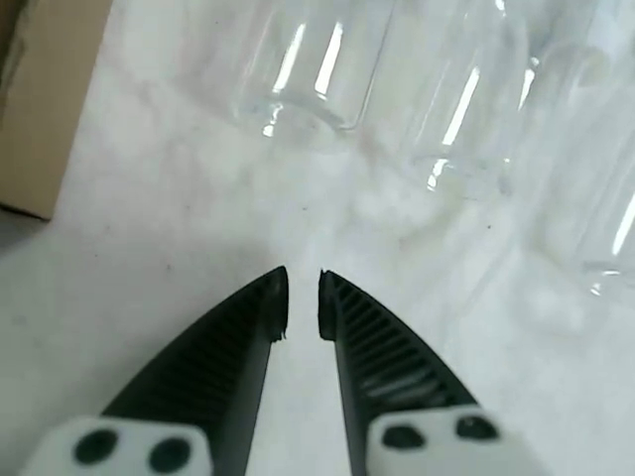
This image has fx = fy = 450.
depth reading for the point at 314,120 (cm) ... 16.8
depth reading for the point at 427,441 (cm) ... 7.5
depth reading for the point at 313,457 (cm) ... 16.2
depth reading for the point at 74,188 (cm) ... 14.9
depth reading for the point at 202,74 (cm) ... 16.1
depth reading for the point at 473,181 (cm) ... 18.3
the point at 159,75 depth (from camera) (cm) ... 15.9
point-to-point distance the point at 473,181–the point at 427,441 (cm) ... 12.9
